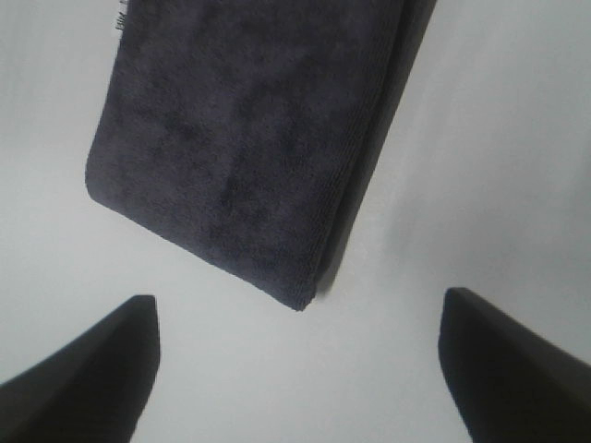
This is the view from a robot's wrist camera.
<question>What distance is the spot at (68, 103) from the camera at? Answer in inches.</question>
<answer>11.1 inches</answer>
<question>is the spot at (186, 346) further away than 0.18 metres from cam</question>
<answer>yes</answer>
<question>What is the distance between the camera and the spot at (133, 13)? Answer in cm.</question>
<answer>23.6 centimetres</answer>
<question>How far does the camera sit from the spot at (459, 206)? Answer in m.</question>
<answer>0.191 metres</answer>
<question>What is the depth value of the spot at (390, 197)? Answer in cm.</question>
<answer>20.3 centimetres</answer>
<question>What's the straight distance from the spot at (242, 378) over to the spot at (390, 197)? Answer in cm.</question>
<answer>12.2 centimetres</answer>
